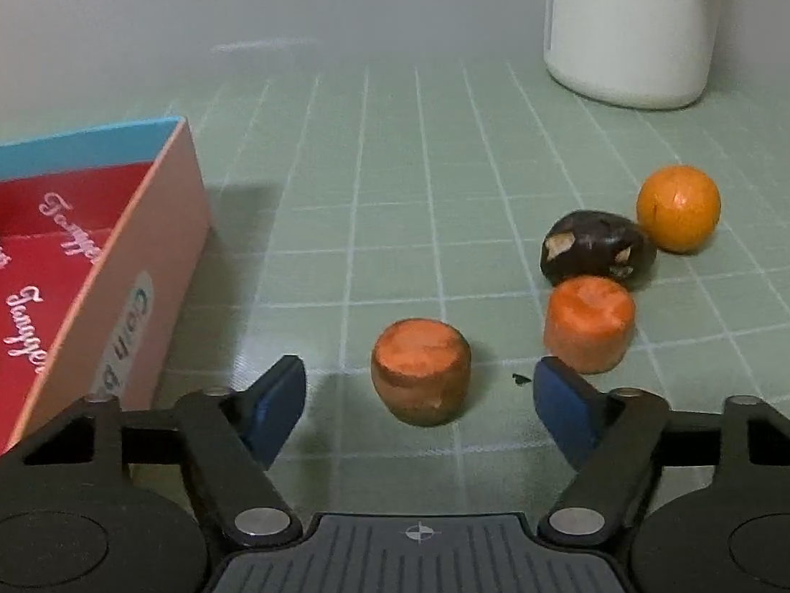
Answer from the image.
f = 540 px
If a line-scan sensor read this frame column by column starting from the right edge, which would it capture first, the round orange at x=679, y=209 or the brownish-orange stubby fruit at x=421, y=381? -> the round orange
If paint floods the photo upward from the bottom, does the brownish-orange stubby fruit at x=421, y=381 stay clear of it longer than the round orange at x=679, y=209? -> no
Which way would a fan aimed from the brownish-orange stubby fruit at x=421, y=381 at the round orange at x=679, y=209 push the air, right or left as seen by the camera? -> right
